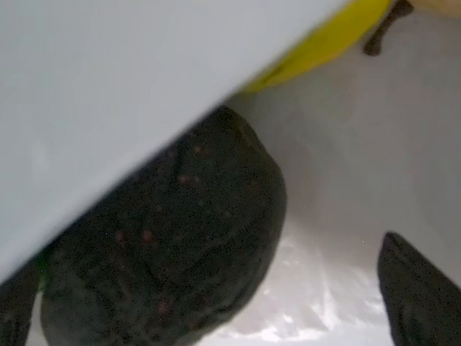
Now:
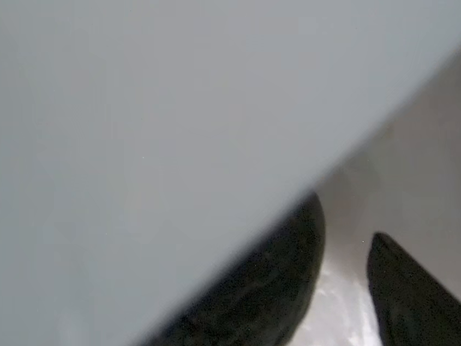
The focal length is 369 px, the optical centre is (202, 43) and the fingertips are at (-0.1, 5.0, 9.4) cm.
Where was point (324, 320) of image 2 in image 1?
[287, 288]
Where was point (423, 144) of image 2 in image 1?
[379, 124]
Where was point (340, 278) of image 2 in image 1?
[303, 250]
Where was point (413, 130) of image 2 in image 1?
[370, 110]
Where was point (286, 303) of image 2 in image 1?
[245, 260]
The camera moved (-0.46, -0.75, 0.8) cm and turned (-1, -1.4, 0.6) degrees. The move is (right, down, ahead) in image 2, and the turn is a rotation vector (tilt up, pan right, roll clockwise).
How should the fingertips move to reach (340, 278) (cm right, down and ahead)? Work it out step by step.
In image 1: (303, 250)
Lens distortion: small
With the camera's turn undone = (303, 250) rotated by (1, 1.4, -0.6) degrees = (314, 242)
Parallax in y = 242 - 278 = -36 px
Pixels from centre = 242 - 43 = 199 px
Depth = (focal length · move down - pixels from centre · move ahead) / parallax = (369 · (-0.75) - 199 · 0.8) / (-36) = (-276.75 - 159.2) / (-36) = -435.95 / (-36) = 12.1 cm
Right of the camera ≈ 4.5 cm
Down from the camera ≈ 7.2 cm
From the fingertips = (right, down, depth) - fingertips = (4.5, 7.2, 12.1) - (-0.1, 5.0, 9.4) = (4.6, 2.2, 2.7) cm
Between the fingers? no
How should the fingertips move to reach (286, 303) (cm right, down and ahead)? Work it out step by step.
In image 1: (245, 260)
Lens distortion: small
With the camera's turn undone = (245, 260) rotated by (1, 1.4, -0.6) degrees = (256, 252)
Parallax in y = 252 - 303 = -51 px
Pixels from centre = 252 - 43 = 209 px
Depth = (focal length · move down - pixels from centre · move ahead) / parallax = (369 · (-0.75) - 209 · 0.8) / (-51) = (-276.75 - 167.2) / (-51) = -443.95 / (-51) = 8.7 cm
Right of the camera ≈ 2.0 cm
Down from the camera ≈ 5.7 cm
From the fingertips = (right, down, depth) - fingertips = (2.0, 5.7, 8.7) - (-0.1, 5.0, 9.4) = (2.1, 0.7, -0.7) cm
Between the fingers? maybe
